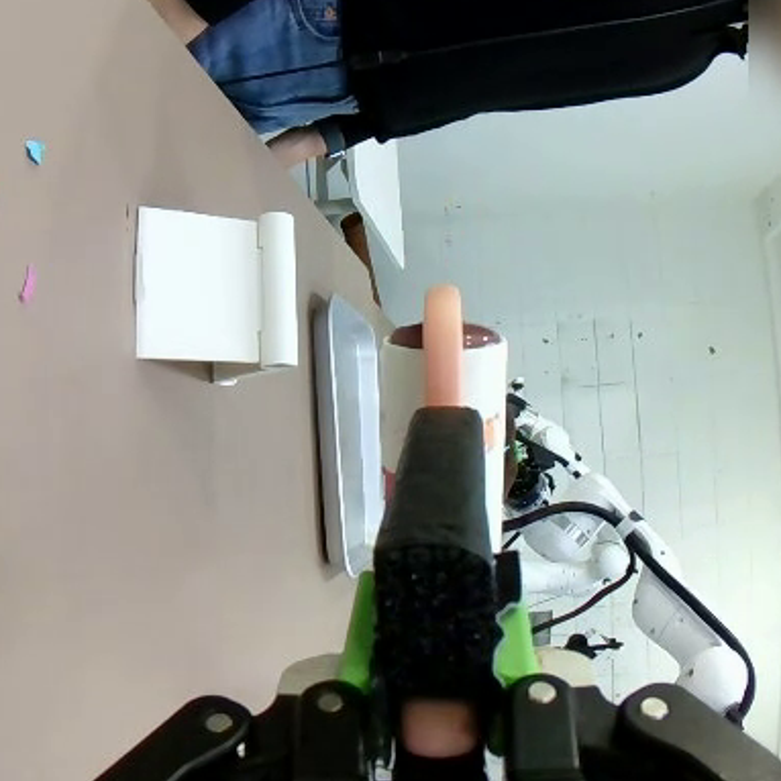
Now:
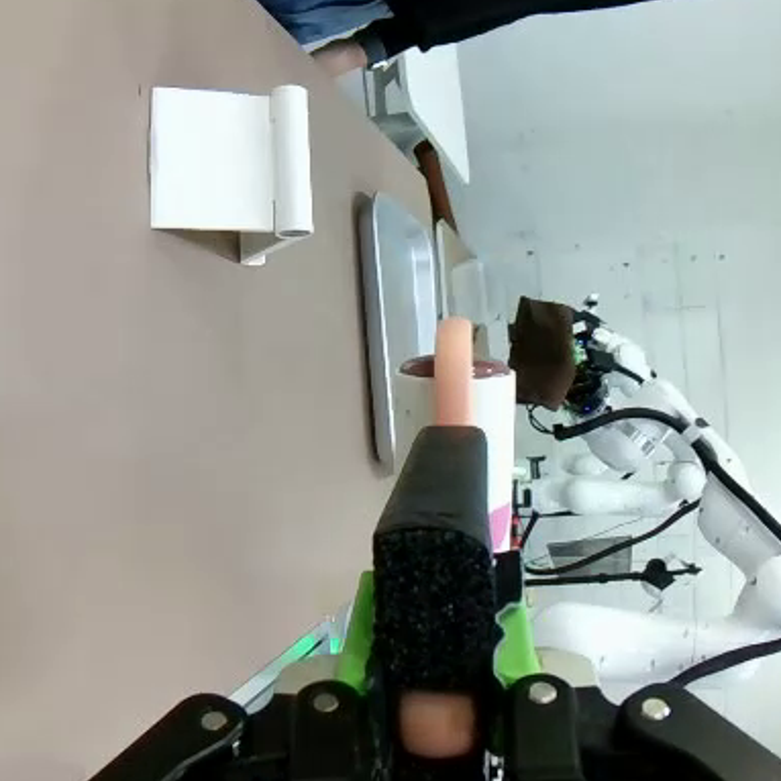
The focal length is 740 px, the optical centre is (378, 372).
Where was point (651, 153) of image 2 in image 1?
[575, 232]
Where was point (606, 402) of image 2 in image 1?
[543, 496]
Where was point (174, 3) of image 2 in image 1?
[160, 111]
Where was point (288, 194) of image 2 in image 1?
[275, 327]
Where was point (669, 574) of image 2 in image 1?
[591, 649]
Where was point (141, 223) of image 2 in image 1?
[124, 352]
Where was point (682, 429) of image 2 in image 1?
[615, 521]
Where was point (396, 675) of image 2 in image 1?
on the gripper
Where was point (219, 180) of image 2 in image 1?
[205, 309]
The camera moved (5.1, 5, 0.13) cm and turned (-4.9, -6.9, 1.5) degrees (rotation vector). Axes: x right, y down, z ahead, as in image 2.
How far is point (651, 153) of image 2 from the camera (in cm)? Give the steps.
In image 1: (575, 232)
Lens distortion: too large to triangulate
Estimated depth ≈ 381.5 cm
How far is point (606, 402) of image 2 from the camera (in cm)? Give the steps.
In image 1: (543, 496)
Lens distortion: too large to triangulate
Estimated depth ≈ 120.1 cm
